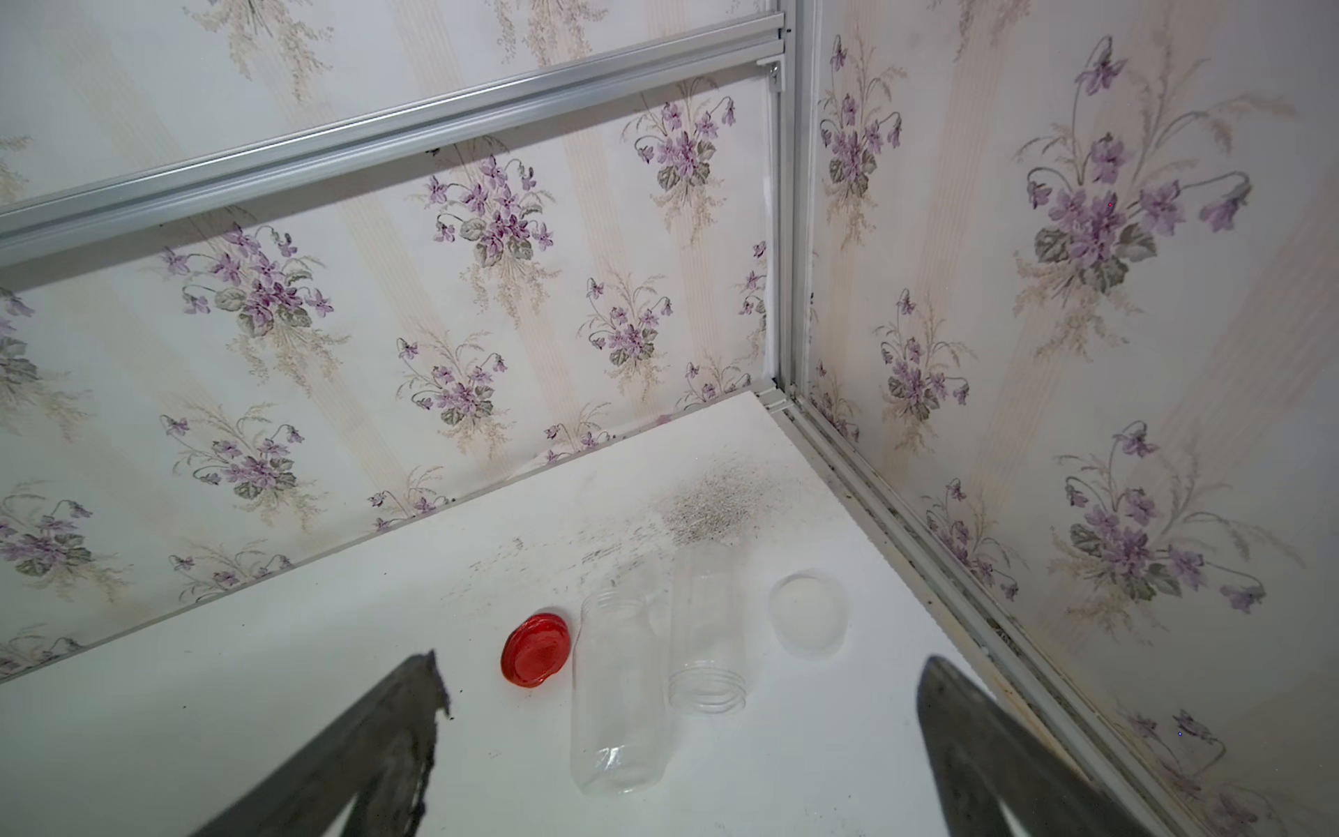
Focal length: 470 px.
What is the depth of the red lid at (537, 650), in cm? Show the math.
Real size ≈ 5.9 cm
Endpoints: (517, 627), (557, 673)
Apparent size = √((557 - 517)² + (673 - 627)²) = 61 px
Distance from the camera = focal length · real size / apparent size = 470 · 5.9 / 61 = 45.5 cm
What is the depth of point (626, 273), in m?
0.568
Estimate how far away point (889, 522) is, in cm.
52.0
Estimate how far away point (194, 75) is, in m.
0.361
